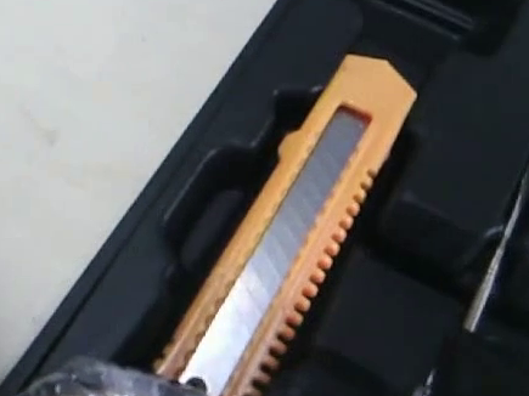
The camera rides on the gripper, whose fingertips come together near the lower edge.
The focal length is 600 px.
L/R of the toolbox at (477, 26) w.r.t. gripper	right
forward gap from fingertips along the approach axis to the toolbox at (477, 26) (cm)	10.8
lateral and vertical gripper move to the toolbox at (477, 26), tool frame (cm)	9.5 right, 6.3 up
